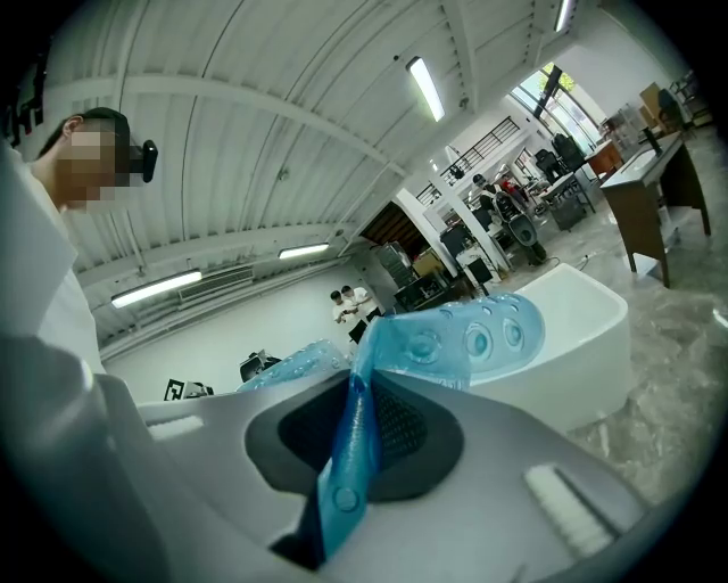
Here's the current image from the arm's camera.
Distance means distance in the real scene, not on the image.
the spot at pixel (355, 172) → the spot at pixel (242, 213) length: 1.8 m.
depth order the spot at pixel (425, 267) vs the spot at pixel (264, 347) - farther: The spot at pixel (425, 267).
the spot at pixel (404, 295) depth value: 3.5 m.
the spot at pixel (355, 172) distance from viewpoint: 2.4 m.
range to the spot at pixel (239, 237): 2.0 m.
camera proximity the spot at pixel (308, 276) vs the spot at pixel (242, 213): The spot at pixel (242, 213).
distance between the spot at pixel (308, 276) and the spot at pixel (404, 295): 2.5 m.
